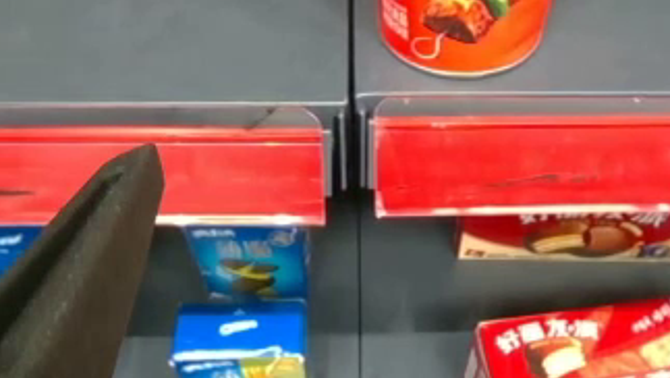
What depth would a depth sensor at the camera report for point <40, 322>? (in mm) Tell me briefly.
Maybe 84 millimeters.

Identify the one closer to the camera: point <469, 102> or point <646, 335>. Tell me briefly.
That would be point <469, 102>.

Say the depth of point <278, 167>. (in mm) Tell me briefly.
Approximately 256 millimeters.

